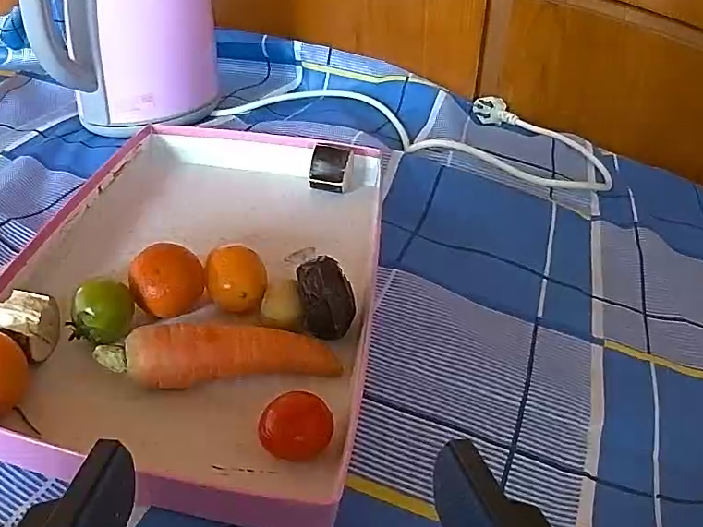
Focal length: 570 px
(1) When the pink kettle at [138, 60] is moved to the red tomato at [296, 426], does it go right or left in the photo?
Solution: right
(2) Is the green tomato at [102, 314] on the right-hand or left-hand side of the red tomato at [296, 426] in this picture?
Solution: left
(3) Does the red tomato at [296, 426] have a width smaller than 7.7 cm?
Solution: yes
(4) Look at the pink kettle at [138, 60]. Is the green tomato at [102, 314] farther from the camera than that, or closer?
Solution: closer
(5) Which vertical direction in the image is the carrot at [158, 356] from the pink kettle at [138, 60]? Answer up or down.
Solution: down
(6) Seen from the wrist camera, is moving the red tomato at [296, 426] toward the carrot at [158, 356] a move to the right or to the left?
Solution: left
